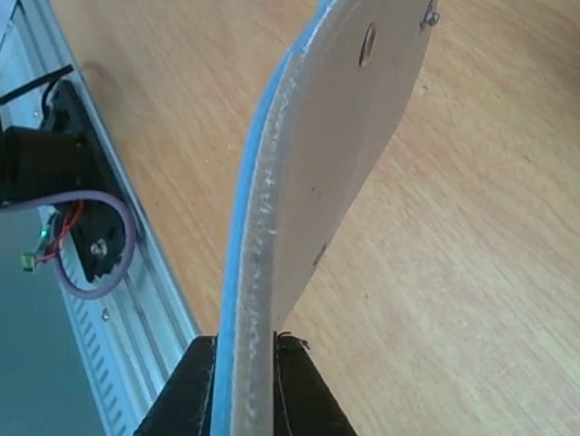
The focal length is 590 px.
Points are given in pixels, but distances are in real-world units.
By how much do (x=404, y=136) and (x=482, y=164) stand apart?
1.57 inches

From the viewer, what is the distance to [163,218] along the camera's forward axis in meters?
0.41

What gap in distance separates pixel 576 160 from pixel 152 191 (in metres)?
0.28

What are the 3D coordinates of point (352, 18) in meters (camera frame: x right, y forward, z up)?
(0.010, 0.089, 0.031)

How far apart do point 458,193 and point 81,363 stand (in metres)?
0.35

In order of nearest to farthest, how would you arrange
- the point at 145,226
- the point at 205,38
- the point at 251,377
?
the point at 251,377, the point at 205,38, the point at 145,226

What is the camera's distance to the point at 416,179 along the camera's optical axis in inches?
10.37

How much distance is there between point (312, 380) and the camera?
0.08 meters

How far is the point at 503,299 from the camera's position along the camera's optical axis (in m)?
0.23

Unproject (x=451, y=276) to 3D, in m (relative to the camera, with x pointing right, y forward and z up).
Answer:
(0.066, 0.250, -0.024)

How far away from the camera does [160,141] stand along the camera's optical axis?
415 millimetres

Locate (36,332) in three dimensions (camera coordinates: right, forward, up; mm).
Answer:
(-235, 538, -106)

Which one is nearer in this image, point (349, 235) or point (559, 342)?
point (559, 342)

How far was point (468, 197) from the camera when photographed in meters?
0.24

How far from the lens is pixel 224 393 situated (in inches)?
2.60

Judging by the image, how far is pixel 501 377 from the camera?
0.767ft

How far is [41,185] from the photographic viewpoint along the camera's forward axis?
0.44 metres

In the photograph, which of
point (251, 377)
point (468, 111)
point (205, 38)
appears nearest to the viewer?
point (251, 377)

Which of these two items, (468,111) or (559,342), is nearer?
(559,342)

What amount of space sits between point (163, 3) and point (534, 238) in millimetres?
321

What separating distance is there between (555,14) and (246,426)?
0.22m

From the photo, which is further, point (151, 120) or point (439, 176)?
point (151, 120)

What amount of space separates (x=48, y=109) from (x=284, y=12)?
0.31 metres
